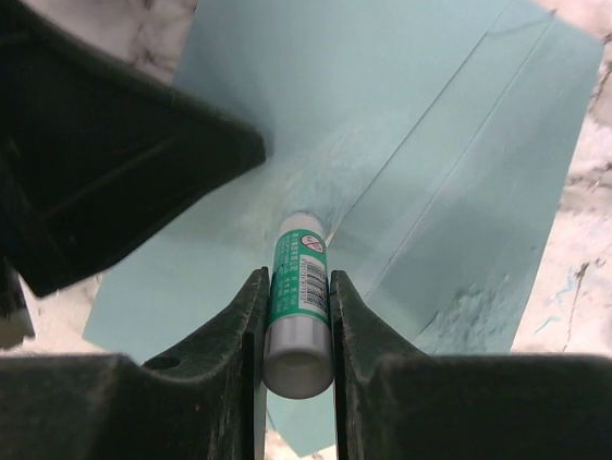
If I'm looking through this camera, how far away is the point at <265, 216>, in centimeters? Somewhere near 17.9 centimeters.
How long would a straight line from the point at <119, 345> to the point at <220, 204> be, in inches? Looks like 4.0 inches.
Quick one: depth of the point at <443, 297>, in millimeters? Around 181 millimeters.
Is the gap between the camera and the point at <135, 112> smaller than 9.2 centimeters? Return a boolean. False
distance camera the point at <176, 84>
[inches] 6.5 inches.
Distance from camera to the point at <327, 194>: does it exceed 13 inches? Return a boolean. False
